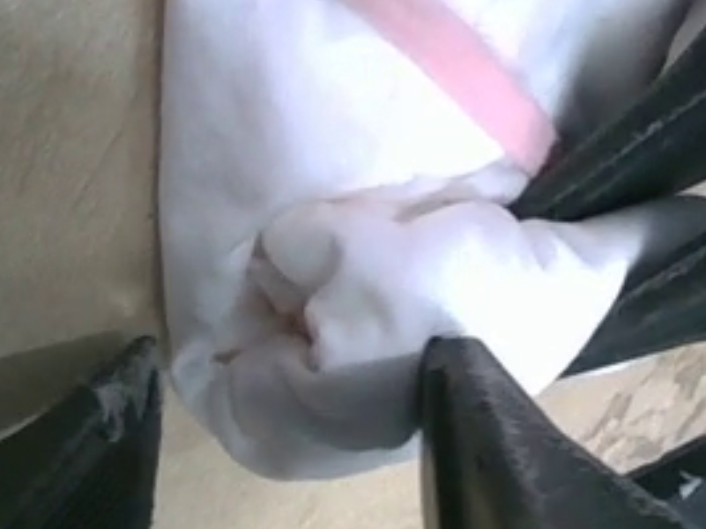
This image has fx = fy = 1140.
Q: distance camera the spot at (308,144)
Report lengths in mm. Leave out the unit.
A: 137
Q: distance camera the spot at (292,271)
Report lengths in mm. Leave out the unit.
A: 142
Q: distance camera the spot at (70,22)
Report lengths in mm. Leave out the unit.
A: 122
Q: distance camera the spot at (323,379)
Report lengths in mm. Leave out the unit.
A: 144
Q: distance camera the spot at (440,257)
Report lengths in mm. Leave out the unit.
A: 143
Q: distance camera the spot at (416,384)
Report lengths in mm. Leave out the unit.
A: 146
